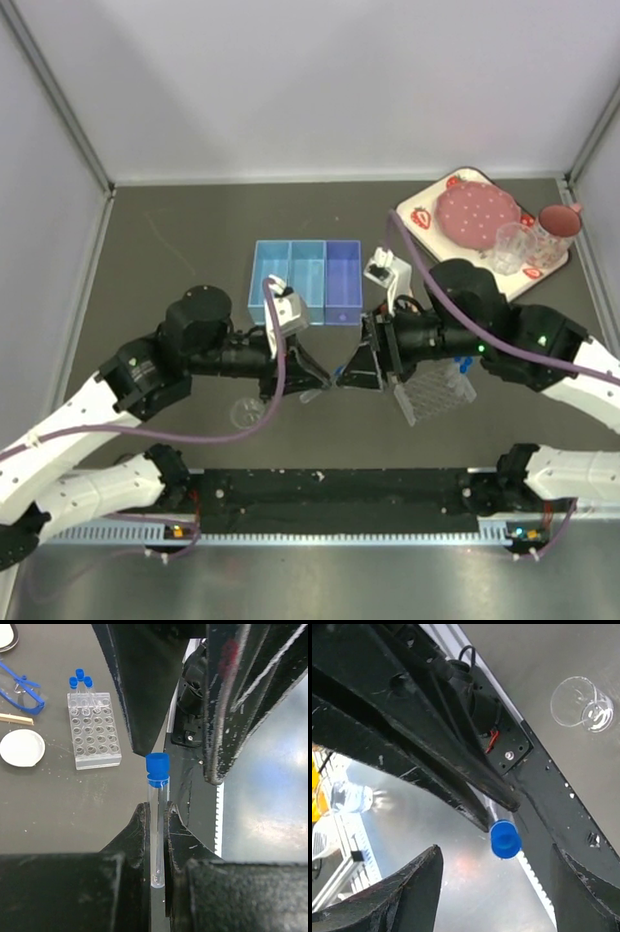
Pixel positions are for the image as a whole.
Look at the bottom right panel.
Question: Give me the width of the cap at [504, 841], please. I need it in centimetres.
Answer: It's about 1.2 cm across.

Question: how long the cap at [504, 841] is? I need it in centimetres.
Answer: It's 1.7 cm long.

Question: how far away is the cap at [504, 841] from the camera in this shot
I need it in centimetres.
Answer: Roughly 14.1 cm.

